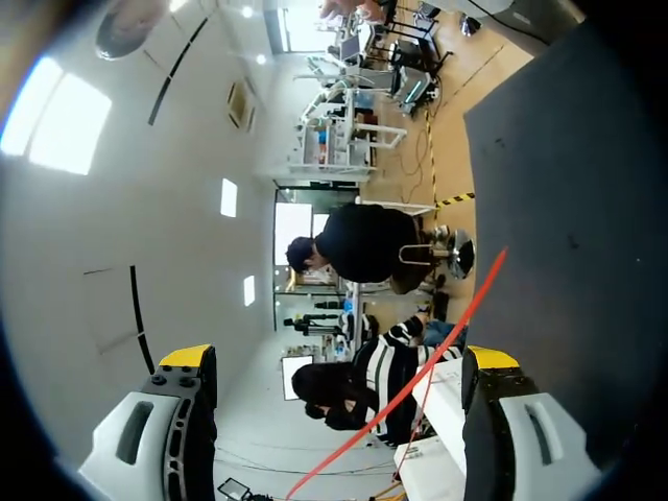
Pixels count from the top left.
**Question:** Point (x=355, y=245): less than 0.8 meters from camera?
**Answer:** No.

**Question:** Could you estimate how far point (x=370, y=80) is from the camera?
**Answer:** ~1.79 meters.

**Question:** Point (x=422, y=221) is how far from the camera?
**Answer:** ~2.13 meters.

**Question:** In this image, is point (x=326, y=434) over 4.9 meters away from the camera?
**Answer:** No.

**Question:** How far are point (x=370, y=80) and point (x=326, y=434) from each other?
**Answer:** ~4.37 meters.

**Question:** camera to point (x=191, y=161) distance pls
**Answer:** ~2.01 meters.

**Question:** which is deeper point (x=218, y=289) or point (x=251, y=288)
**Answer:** Point (x=251, y=288).

